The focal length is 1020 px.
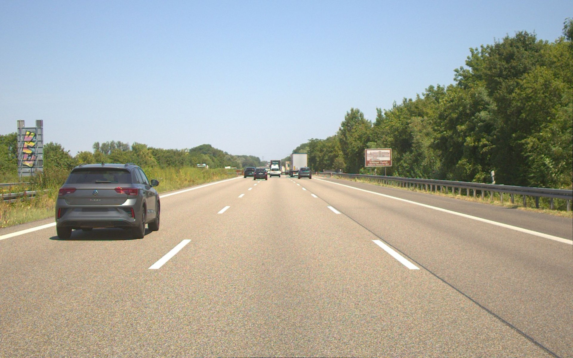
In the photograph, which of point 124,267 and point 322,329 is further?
point 124,267

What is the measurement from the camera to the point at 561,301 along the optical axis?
1148 cm

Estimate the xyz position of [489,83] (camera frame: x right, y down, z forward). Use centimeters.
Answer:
(1309, -587, 6537)

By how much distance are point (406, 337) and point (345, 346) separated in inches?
29.4

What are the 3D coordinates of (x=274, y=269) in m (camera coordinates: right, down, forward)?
(-0.15, 1.36, 14.87)

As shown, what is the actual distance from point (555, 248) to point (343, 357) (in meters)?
11.6

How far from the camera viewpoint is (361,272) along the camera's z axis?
14.5 m

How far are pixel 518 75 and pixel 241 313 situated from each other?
46.7 meters

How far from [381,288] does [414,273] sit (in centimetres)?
199

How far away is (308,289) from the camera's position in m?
12.5

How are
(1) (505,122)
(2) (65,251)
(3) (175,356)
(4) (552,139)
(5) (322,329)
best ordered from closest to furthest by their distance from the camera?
(3) (175,356) < (5) (322,329) < (2) (65,251) < (4) (552,139) < (1) (505,122)

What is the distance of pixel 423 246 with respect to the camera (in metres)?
19.2

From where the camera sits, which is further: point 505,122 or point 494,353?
point 505,122

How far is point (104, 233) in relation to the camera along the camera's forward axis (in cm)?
1860

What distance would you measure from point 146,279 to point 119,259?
3.04m

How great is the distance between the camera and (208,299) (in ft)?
38.2

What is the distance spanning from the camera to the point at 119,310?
10647mm

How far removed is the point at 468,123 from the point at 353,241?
47914mm

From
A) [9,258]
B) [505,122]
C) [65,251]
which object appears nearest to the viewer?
[9,258]

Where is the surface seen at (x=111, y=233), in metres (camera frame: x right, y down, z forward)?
(-3.22, 1.08, 19.07)

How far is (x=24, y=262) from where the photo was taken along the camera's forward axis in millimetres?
15941

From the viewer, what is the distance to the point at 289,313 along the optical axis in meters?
10.6

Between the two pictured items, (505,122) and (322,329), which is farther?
(505,122)
